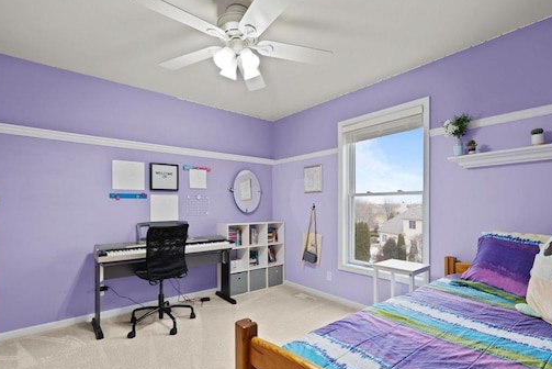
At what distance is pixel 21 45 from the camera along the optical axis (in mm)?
2710

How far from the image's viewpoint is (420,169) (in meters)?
2.96

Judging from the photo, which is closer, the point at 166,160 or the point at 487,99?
the point at 487,99

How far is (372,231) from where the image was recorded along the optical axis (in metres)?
3.41

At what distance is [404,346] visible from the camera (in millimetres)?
1129

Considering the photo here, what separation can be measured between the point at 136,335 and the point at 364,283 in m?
2.46

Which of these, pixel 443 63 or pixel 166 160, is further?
pixel 166 160

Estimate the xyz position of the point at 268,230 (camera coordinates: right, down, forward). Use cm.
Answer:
(-11, 71, 437)

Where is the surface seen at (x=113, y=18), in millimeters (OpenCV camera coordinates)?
(-1223, -1249, 2313)

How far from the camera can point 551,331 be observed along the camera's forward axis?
124 centimetres

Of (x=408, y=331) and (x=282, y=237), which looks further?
(x=282, y=237)

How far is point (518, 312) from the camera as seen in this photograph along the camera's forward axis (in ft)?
4.73

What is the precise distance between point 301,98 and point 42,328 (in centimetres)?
382

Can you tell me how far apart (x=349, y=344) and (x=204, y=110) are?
3.65 metres

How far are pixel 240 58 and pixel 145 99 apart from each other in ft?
6.03

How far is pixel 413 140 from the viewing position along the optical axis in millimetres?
3056

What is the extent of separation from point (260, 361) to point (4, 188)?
3087 mm

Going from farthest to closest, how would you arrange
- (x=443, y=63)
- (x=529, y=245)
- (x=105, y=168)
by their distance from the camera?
(x=105, y=168) > (x=443, y=63) > (x=529, y=245)

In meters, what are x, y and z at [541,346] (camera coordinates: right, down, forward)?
(1.10, 0.67, 1.10)

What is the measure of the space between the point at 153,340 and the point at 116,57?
268 centimetres

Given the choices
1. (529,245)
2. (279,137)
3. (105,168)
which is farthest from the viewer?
(279,137)

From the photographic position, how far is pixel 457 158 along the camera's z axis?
2.52 meters

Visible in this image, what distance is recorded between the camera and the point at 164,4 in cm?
171
